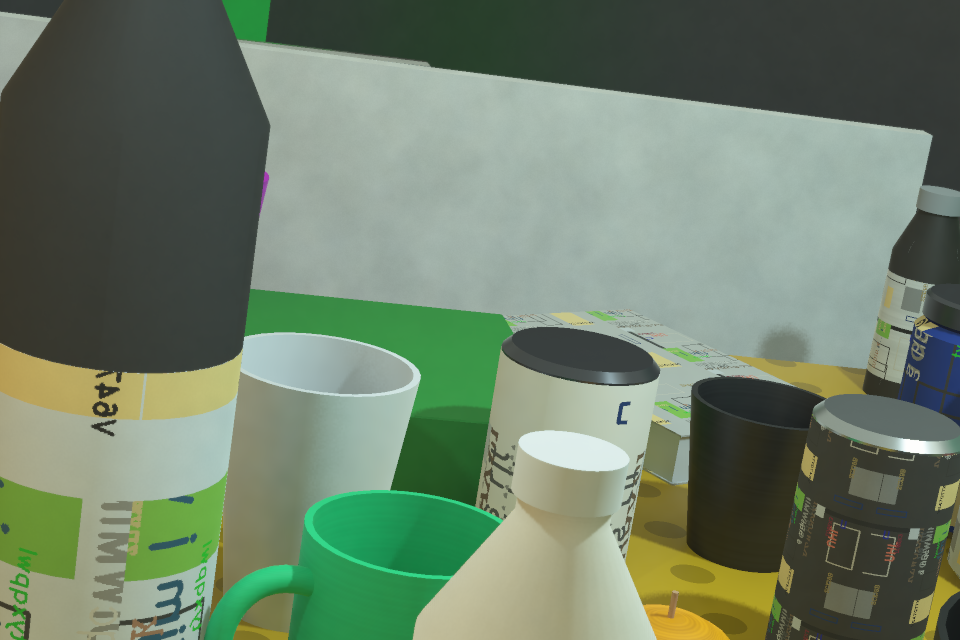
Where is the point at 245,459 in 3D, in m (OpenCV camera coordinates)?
(-0.096, 0.057, 0.799)

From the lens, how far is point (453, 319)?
3.669 ft

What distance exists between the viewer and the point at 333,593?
2.251 feet

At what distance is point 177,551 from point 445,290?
84.2 centimetres

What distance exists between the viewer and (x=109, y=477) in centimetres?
63.4

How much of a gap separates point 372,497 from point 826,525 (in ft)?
0.652

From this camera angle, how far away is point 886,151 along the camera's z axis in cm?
151.1

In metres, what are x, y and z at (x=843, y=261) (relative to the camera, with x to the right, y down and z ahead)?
(0.285, -0.046, 1.532)

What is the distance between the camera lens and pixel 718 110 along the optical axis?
4.858 feet

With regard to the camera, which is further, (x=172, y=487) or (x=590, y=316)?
(x=590, y=316)

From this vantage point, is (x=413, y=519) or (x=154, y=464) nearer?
(x=154, y=464)

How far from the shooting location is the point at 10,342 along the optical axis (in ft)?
2.071

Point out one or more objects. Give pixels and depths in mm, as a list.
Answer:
- bottle (909,281): 1269 mm

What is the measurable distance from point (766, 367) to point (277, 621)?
59.1 cm

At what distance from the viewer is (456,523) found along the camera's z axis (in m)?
0.749

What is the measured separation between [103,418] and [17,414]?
0.030m

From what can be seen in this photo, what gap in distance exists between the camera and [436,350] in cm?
105.4

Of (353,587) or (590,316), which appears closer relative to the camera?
(353,587)
